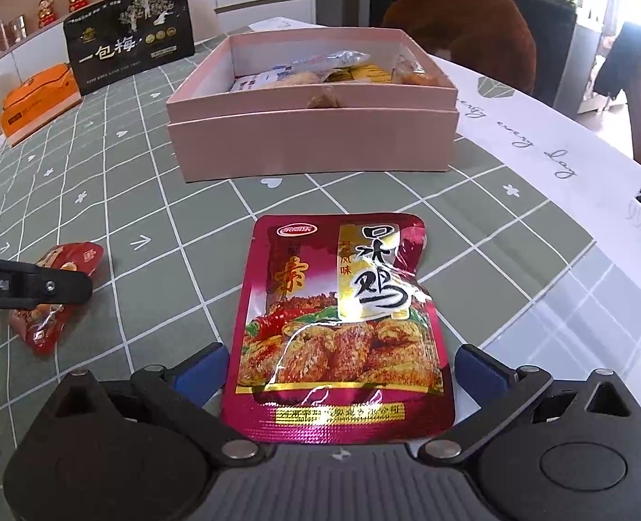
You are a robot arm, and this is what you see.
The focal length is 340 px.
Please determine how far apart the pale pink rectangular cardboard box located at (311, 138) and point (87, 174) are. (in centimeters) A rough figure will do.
23 cm
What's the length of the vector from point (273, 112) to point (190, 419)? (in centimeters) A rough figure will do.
19 cm
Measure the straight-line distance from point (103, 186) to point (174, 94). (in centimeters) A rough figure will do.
12 cm
